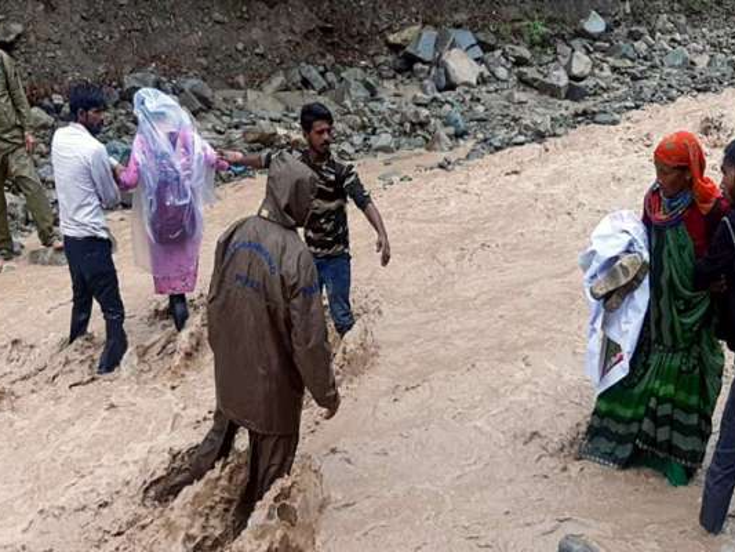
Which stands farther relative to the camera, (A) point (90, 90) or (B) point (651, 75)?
(B) point (651, 75)

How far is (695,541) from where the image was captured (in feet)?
11.3

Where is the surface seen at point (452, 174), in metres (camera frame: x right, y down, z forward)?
(0.85, -1.01, 9.01)

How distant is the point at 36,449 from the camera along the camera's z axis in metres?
4.75

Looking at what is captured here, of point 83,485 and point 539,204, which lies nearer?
point 83,485

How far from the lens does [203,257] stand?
7.29m

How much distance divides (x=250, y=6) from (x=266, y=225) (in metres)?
9.65

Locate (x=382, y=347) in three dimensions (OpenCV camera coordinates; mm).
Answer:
(92, 431, 5514)

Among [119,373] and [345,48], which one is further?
[345,48]

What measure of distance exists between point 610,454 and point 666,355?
22.2 inches

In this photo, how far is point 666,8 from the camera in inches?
588

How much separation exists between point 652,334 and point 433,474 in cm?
118

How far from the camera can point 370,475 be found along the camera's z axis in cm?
415

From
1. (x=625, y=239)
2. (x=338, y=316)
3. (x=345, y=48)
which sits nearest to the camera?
(x=625, y=239)

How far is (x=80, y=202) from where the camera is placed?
490cm

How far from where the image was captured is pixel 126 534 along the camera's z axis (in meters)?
3.90

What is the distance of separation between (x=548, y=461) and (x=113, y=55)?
900 cm

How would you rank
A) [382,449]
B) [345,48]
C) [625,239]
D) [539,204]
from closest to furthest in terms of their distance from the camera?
1. [625,239]
2. [382,449]
3. [539,204]
4. [345,48]

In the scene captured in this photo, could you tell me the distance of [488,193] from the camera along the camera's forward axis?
8.16 m

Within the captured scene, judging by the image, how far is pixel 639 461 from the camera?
12.9 ft

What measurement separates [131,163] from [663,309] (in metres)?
2.95

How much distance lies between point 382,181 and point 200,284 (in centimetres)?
310

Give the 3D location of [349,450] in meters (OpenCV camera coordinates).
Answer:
(-0.09, 0.84, 4.37)
